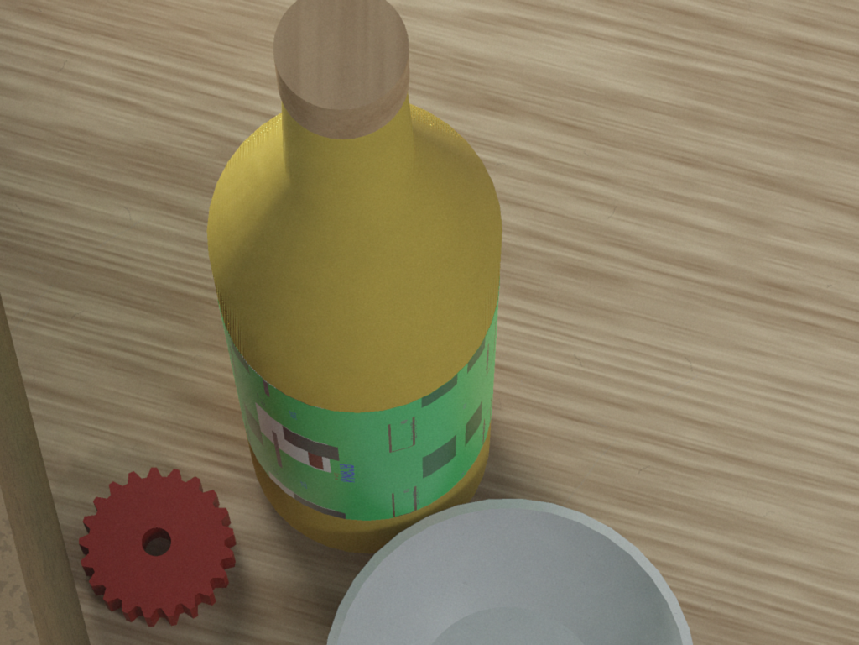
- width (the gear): 5 cm
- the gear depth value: 92 cm
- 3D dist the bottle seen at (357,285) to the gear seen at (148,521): 21 cm
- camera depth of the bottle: 73 cm
